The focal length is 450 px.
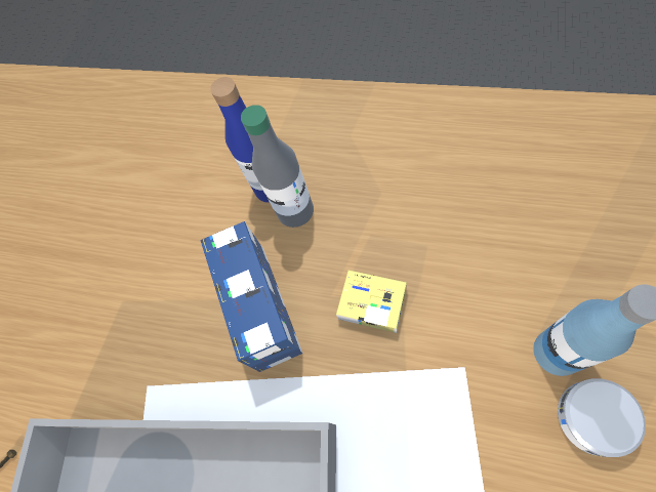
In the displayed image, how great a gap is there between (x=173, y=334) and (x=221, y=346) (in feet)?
0.258

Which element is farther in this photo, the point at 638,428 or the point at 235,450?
the point at 235,450

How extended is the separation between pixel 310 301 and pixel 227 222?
0.640 ft

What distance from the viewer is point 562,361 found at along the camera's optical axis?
0.517 m

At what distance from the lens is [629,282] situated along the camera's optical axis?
607mm

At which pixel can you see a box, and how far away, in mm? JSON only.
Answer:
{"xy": [250, 298], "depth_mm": 568}

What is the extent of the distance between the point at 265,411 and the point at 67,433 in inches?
10.96

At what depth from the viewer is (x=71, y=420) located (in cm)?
56.2

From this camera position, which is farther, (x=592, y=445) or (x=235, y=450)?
(x=235, y=450)

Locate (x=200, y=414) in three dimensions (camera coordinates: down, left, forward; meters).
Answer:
(0.230, 0.174, 0.616)

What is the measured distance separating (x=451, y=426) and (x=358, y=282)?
0.219m

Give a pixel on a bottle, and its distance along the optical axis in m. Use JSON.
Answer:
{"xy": [595, 331], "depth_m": 0.434}

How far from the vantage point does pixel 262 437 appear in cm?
59.1

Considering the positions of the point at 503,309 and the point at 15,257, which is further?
the point at 15,257

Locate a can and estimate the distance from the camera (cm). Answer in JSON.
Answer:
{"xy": [602, 418], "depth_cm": 51.8}

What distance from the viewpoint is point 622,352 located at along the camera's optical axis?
1.455 feet

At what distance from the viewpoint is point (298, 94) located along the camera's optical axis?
0.816m

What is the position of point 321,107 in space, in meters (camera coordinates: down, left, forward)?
(-0.245, 0.012, 0.798)

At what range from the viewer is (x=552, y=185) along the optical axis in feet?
2.224

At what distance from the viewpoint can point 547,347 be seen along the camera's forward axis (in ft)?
1.756
